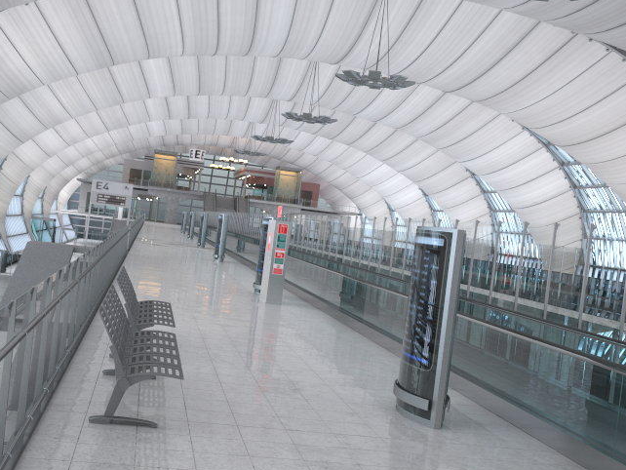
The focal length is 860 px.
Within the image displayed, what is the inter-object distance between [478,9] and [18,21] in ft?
76.3

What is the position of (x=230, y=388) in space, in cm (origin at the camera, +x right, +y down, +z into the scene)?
(-84, 157, 884)

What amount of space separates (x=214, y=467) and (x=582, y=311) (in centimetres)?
645

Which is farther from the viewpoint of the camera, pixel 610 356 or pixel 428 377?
pixel 610 356

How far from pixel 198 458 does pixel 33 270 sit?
24841 mm

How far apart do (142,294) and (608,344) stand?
10035 mm

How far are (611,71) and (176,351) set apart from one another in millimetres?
44106

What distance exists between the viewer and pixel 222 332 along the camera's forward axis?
43.1 ft

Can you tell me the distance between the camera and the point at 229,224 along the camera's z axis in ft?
195

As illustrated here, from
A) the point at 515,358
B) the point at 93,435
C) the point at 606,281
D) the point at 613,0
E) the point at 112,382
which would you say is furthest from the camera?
the point at 613,0

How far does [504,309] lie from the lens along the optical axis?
41.2 ft

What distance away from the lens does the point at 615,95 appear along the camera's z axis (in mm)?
48511

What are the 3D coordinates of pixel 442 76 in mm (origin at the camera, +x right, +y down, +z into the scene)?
(7635, -9378, 51281)

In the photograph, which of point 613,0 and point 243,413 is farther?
point 613,0

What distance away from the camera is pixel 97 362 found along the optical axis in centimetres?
936

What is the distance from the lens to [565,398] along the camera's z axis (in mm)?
8047

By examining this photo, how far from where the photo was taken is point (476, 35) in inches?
1832

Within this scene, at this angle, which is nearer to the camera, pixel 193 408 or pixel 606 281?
pixel 193 408

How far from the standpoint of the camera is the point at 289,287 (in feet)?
75.4

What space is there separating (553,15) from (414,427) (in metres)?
31.1

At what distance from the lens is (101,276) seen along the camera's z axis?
1569cm

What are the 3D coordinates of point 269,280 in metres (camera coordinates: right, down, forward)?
(-0.94, 0.98, 18.73)

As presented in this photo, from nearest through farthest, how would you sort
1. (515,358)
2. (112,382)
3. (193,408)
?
1. (193,408)
2. (112,382)
3. (515,358)
